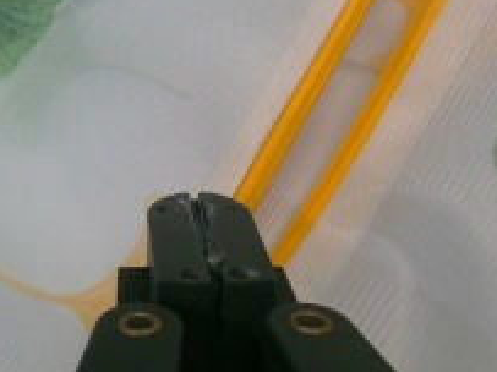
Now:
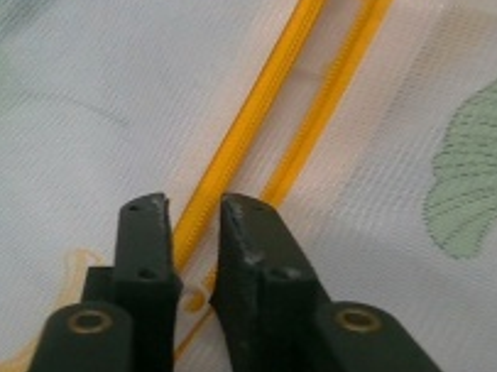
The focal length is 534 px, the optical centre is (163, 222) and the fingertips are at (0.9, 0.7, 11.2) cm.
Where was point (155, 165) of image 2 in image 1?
[214, 137]
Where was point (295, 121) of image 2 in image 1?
[347, 107]
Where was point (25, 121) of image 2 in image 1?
[92, 86]
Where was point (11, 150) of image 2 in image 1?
[78, 112]
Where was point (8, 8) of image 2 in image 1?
out of view
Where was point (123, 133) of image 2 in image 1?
[185, 105]
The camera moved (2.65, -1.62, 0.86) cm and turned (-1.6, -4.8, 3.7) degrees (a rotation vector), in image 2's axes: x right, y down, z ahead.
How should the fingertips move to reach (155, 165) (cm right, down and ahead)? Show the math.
Same point in image 1: (214, 137)
Lens distortion: small
With the camera's turn undone = (214, 137) rotated by (1.6, 4.8, -3.7) degrees = (254, 116)
Parallax in x = 254 - 155 = 99 px
Pixels from centre = 254 - 163 = 91 px
Depth = (focal length · move right - pixels from centre · move ahead) / parallax = (534 · 2.65 - 91 · 0.86) / 99 = (1415.1 - 78.26) / 99 = 1336.84 / 99 = 13.5 cm
Right of the camera = (x - centre x) · depth / focal length = (155 - 163) · 13.5 / 534 = -0.2 cm
Down from the camera = (y - centre y) · depth / focal length = (165 - 222) · 13.5 / 534 = -1.4 cm
Offset = (right, down, depth) - fingertips = (-0.2, -1.4, 13.5) - (0.9, 0.7, 11.2) = (-1.1, -2.1, 2.3) cm
Would the fingertips close on that exact spot? no
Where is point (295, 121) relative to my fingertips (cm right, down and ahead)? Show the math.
Same point in image 1: (347, 107)
Lens distortion: small
With the camera's turn undone = (347, 107) rotated by (1.6, 4.8, -3.7) degrees = (391, 74)
Parallax in x = 391 - 295 = 96 px
Pixels from centre = 391 - 163 = 228 px
Depth = (focal length · move right - pixels from centre · move ahead) / parallax = (534 · 2.65 - 228 · 0.86) / 96 = (1415.1 - 196.08) / 96 = 1219.02 / 96 = 12.7 cm
Right of the camera = (x - centre x) · depth / focal length = (295 - 163) · 12.7 / 534 = 3.1 cm
Down from the camera = (y - centre y) · depth / focal length = (121 - 222) · 12.7 / 534 = -2.4 cm
Offset = (right, down, depth) - fingertips = (3.1, -2.4, 12.7) - (0.9, 0.7, 11.2) = (2.2, -3.1, 1.5) cm
Would the fingertips close on that exact spot? no
